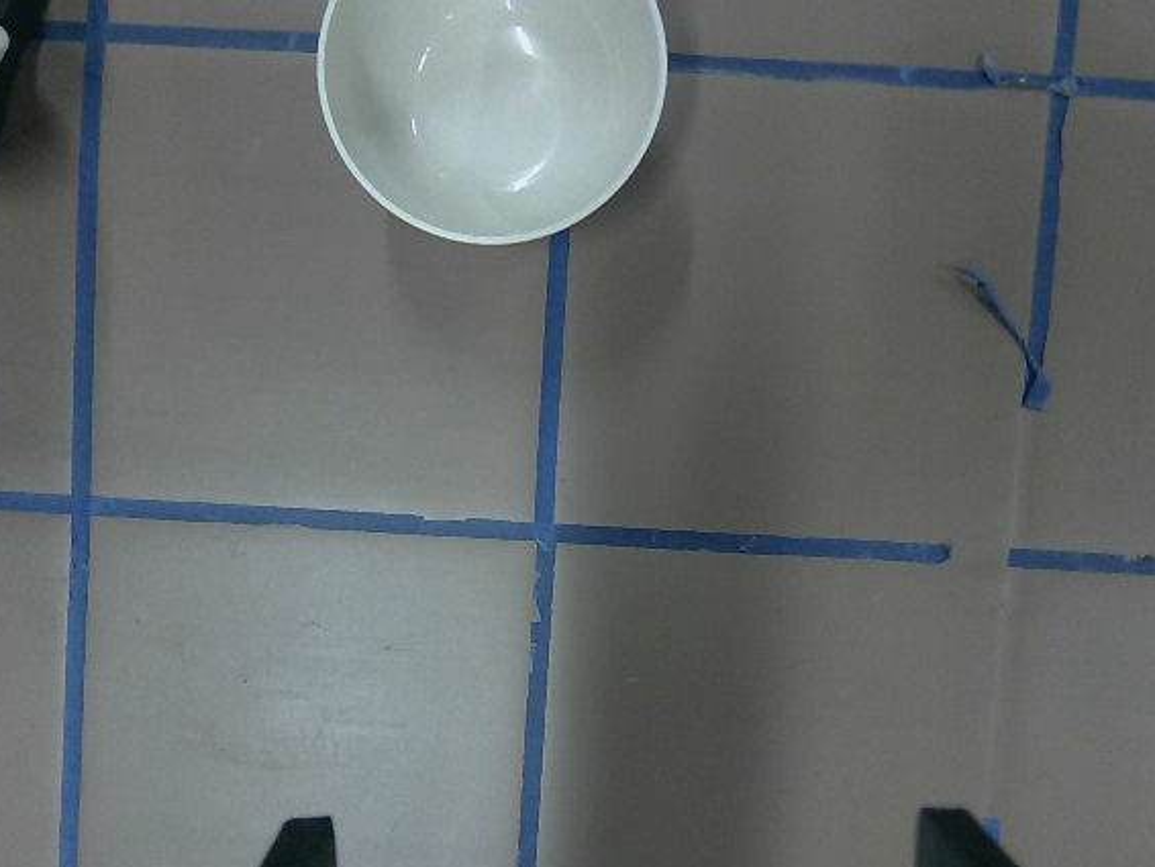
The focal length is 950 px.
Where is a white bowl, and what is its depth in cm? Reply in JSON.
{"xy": [492, 121], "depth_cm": 46.7}
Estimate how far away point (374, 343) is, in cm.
48.5
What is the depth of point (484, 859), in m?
0.499
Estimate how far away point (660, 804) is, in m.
0.496
